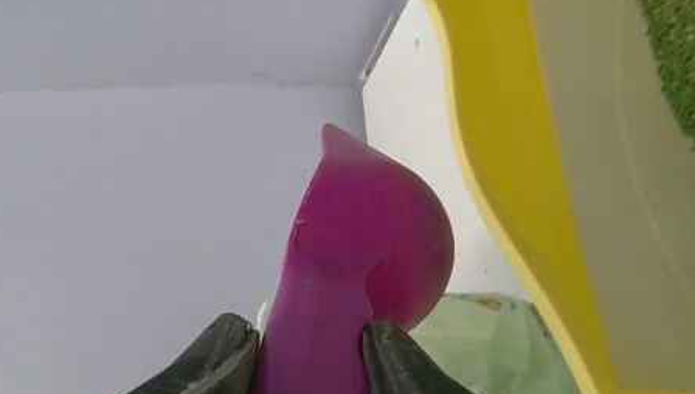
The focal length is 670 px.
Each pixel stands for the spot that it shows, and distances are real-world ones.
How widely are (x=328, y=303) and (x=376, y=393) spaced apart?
3.7 cm

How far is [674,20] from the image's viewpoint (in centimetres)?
37.1

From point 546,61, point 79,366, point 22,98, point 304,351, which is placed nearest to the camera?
point 304,351

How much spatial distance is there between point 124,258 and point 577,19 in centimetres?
79.0

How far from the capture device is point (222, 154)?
1081 mm

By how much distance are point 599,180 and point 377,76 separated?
2.243 ft

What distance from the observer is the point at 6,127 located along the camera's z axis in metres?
1.016

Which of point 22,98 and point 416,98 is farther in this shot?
point 22,98

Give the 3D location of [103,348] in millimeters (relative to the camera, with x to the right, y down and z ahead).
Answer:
(-359, 222, 954)

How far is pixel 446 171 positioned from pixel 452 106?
1.368 feet

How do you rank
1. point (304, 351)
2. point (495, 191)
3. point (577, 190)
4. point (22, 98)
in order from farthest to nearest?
point (22, 98), point (577, 190), point (495, 191), point (304, 351)

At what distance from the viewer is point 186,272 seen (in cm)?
101.4

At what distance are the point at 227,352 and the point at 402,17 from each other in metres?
0.824

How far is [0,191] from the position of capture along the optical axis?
3.236ft

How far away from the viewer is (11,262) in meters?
0.960

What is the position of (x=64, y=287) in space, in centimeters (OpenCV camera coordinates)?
(-42.0, 13.5, 96.6)

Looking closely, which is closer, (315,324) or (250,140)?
(315,324)

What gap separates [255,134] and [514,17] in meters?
0.760

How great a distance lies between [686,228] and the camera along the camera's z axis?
35.3 centimetres

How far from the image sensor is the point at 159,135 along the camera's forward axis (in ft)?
3.498

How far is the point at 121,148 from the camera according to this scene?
1.047 m

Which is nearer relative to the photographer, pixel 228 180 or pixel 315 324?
pixel 315 324

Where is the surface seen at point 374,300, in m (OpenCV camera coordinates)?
(0.006, 0.024, 0.155)
